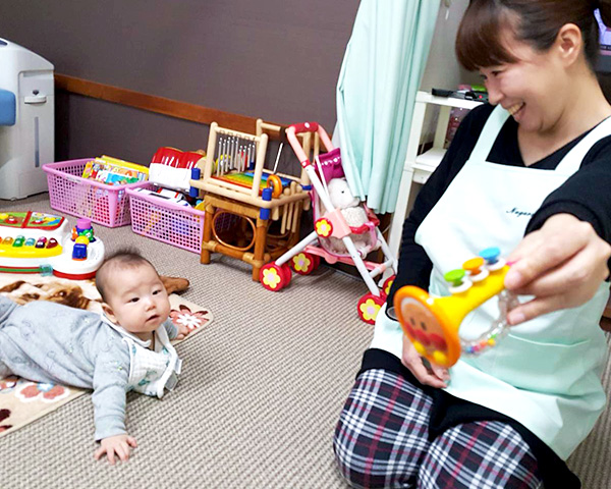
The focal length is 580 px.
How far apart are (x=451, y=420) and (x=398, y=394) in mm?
105

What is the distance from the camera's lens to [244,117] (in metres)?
2.15

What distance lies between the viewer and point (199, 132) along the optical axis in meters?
2.32

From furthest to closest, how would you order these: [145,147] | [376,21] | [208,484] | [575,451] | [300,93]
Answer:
[145,147] → [300,93] → [376,21] → [575,451] → [208,484]

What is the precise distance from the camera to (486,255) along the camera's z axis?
592 mm

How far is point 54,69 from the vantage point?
8.64ft

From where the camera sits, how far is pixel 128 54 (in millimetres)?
2408

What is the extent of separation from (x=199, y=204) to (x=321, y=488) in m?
1.23

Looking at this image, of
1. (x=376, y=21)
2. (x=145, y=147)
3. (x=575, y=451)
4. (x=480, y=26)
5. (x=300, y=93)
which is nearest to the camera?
(x=480, y=26)

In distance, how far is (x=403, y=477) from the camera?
3.32 ft

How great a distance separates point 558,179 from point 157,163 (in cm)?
167

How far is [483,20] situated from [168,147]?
1.74 m

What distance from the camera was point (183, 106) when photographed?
90.7 inches

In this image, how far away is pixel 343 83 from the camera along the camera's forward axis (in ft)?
5.62

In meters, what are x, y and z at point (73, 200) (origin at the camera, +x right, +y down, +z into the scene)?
(-0.92, -0.18, 2.30)

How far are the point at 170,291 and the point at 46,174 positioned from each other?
119cm

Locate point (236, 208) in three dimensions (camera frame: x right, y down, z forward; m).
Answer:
(-0.22, -0.12, 1.88)

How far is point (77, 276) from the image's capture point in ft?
5.60

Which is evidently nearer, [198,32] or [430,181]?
[430,181]

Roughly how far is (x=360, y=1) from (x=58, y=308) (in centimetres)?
122

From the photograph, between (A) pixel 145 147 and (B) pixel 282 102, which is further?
(A) pixel 145 147

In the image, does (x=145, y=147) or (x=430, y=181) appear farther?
(x=145, y=147)

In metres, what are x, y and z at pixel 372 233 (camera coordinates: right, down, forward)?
(0.21, -0.03, 1.79)
